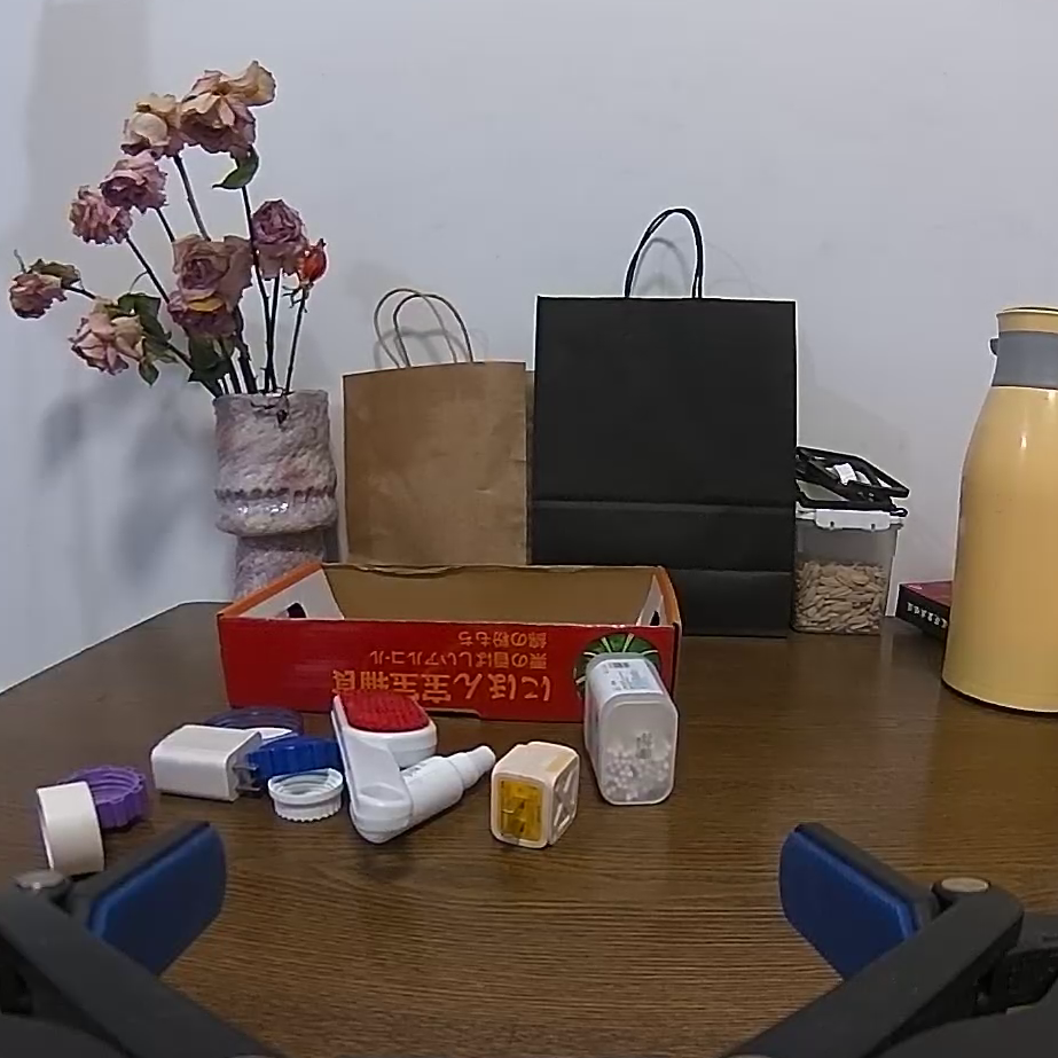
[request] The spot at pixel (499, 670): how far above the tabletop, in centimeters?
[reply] 4
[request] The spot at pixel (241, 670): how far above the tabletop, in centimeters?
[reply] 3
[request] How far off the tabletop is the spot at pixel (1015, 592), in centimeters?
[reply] 9
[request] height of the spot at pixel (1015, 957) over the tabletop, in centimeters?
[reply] 15
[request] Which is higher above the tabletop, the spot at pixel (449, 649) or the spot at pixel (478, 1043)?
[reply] spot at pixel (449, 649)
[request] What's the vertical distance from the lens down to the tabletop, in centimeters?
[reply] 21
